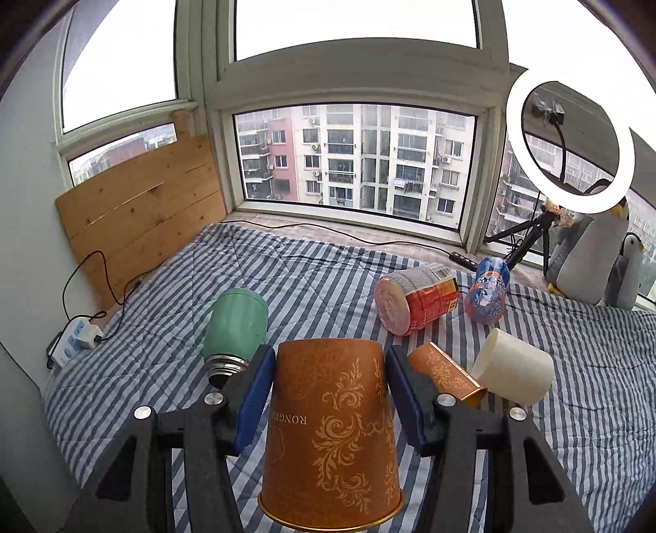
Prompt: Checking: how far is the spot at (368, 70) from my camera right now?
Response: About 36.0 centimetres.

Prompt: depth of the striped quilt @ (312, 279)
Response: About 43.7 centimetres.

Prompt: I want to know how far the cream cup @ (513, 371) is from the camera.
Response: About 21.0 centimetres.

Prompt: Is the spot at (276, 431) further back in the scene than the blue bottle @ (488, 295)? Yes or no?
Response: No.

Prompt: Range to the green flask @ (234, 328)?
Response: About 26.9 centimetres.

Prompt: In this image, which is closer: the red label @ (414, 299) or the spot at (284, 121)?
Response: The red label @ (414, 299).

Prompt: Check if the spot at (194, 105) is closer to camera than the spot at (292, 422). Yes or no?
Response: No.

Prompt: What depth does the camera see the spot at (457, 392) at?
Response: About 19.6 centimetres.

